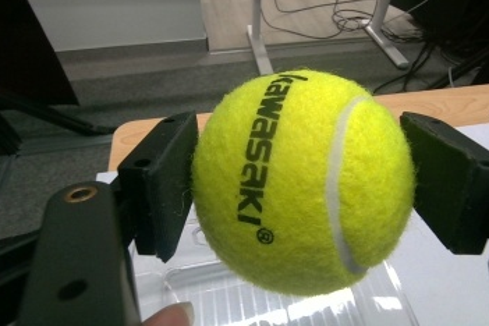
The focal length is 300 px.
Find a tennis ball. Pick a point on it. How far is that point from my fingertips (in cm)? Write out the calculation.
Where the fingertips would meet: pixel (291, 145), depth ≈ 10.8 cm
Tennis ball: pixel (304, 170), depth ≈ 7.6 cm
Ahead = object depth − fingertip depth = 7.6 − 10.8 = -3.2 cm
Right of the fingertips ≈ 0.2 cm
Down from the fingertips ≈ 0.8 cm
Distance = √(ahead² + right² + down²) = √((-3.2)² + 0.2² + 0.8²) = 3.3 cm
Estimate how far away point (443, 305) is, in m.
0.248
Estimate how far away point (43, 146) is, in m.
1.151
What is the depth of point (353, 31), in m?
1.963
